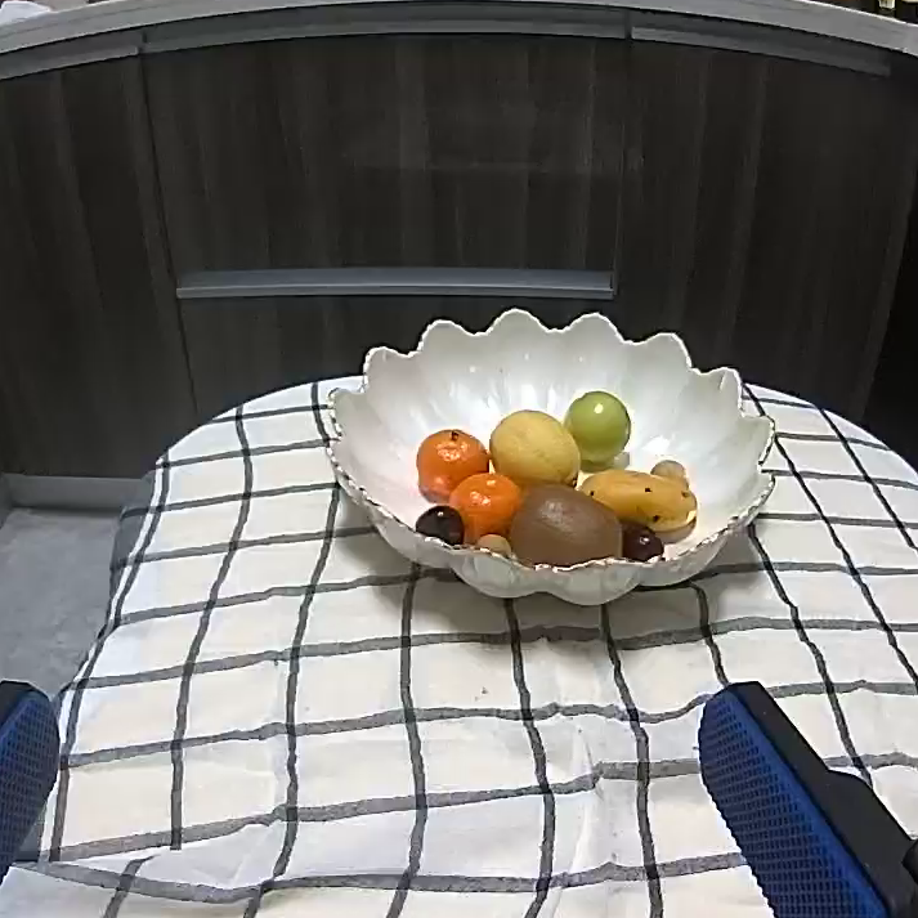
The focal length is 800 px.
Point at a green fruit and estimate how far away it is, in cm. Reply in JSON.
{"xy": [598, 422], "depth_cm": 52.4}
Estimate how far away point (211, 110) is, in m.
0.918
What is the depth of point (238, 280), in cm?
105.6
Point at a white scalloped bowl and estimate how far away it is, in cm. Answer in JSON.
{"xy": [462, 376], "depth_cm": 60.2}
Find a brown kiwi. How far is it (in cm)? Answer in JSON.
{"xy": [555, 527], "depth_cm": 43.2}
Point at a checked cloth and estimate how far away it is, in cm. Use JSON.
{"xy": [384, 887], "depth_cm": 30.8}
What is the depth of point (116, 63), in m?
0.885
